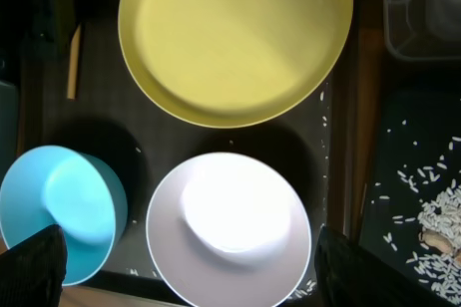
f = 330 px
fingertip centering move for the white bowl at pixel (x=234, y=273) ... 3.8 centimeters right, then 13.9 centimeters down.
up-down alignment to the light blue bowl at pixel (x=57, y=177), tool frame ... 9.9 centimeters down.
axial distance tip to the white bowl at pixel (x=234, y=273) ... 12.0 centimeters.
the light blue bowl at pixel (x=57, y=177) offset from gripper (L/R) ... 12.9 centimeters left.
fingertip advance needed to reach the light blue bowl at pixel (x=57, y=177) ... 20.1 centimeters.
